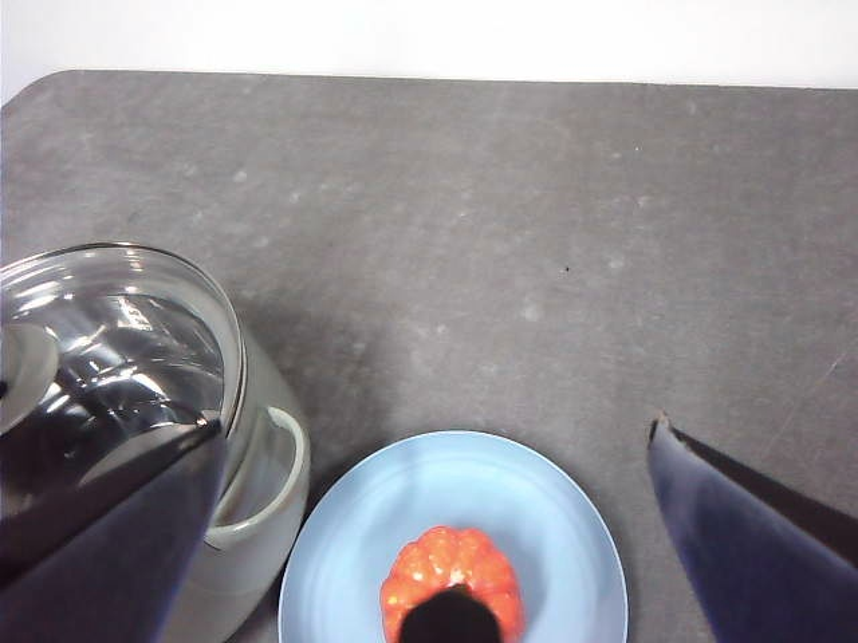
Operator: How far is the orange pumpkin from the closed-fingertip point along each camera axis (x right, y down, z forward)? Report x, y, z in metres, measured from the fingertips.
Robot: 0.005, 0.102, 0.192
